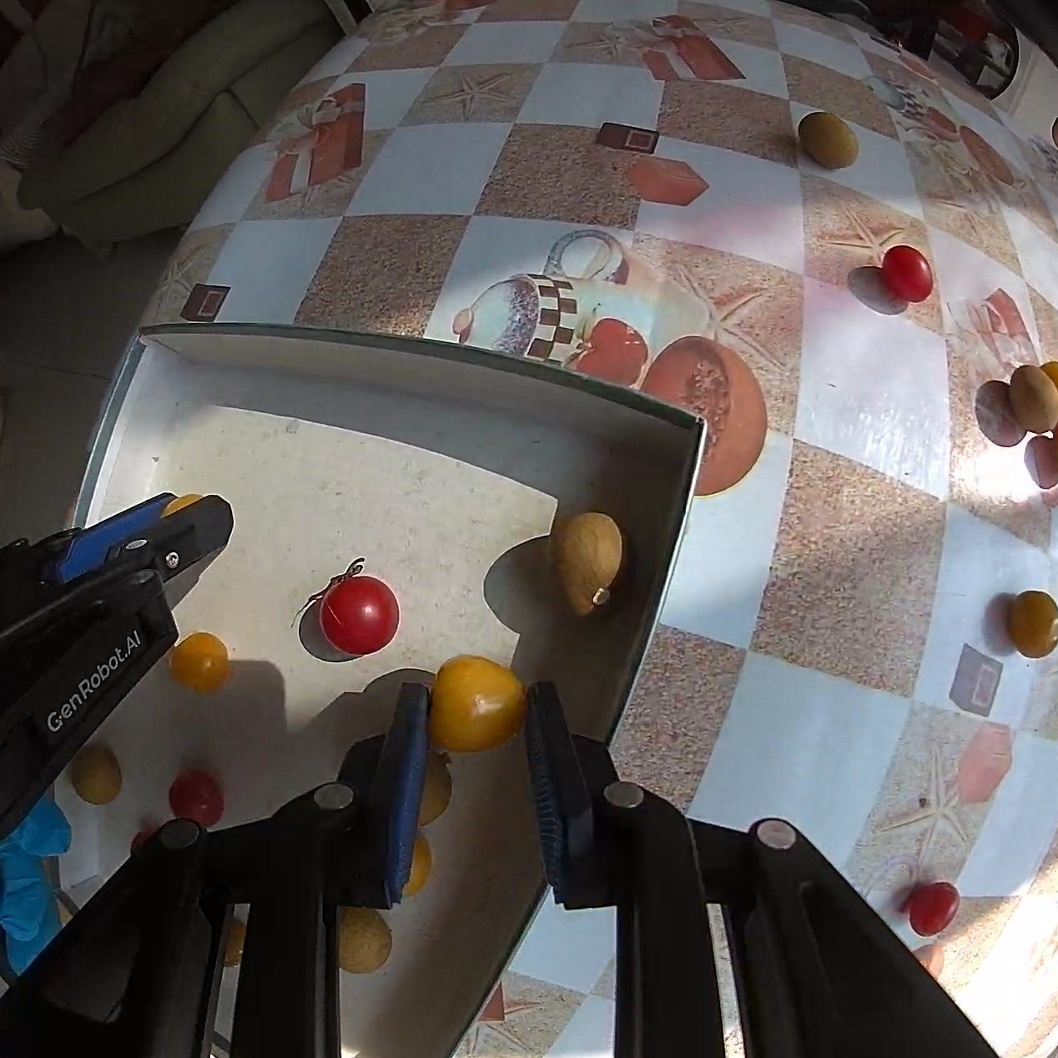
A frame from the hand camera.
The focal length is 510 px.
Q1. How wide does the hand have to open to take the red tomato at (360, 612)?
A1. around 23mm

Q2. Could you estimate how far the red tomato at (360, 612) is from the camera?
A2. around 140mm

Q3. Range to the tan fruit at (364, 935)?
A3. around 133mm

